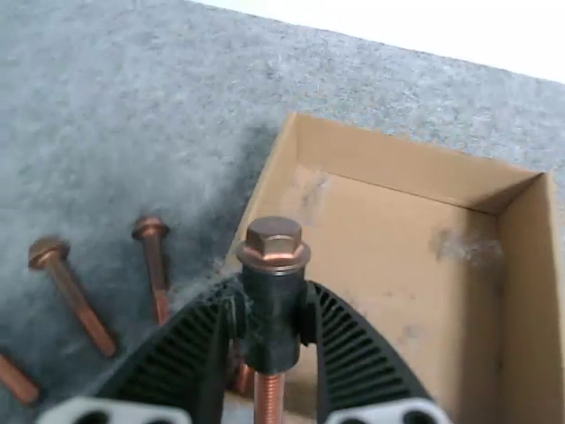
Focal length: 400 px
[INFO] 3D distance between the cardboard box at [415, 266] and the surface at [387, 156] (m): 0.072
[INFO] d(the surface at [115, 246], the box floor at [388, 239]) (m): 0.171
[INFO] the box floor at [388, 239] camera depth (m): 0.259
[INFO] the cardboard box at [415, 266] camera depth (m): 0.250
